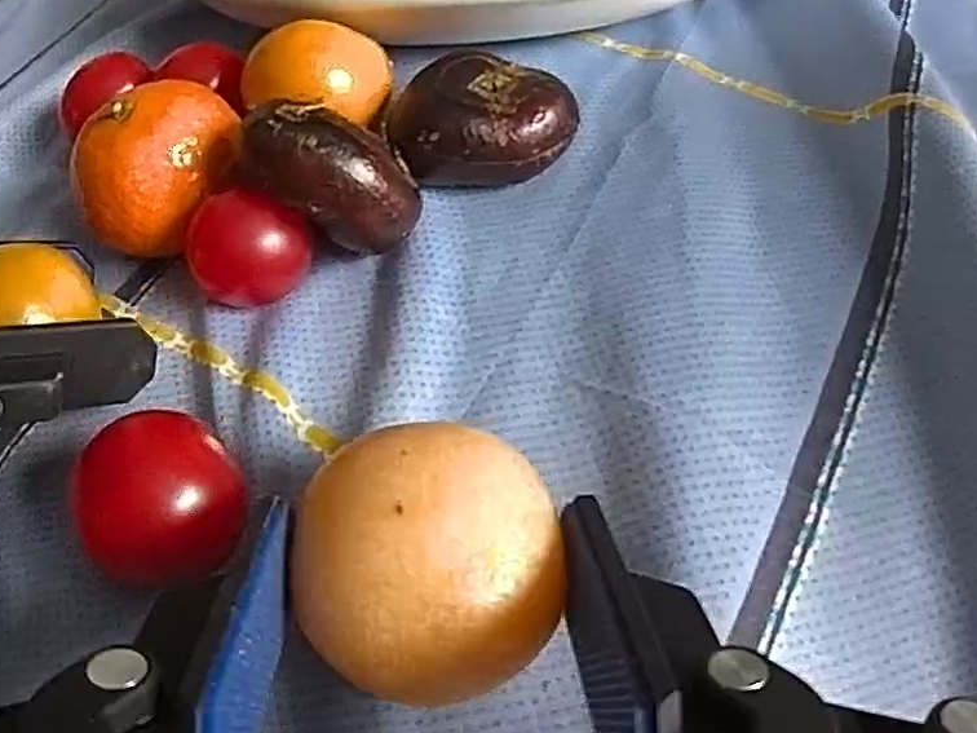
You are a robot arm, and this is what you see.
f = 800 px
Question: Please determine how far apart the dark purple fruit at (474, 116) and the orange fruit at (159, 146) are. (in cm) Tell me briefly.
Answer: Estimated: 7.3 centimeters.

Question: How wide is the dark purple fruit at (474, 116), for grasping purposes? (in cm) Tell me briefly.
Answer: 4.7 centimeters or so.

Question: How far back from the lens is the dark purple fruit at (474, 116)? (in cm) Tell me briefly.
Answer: Maybe 18.1 centimeters.

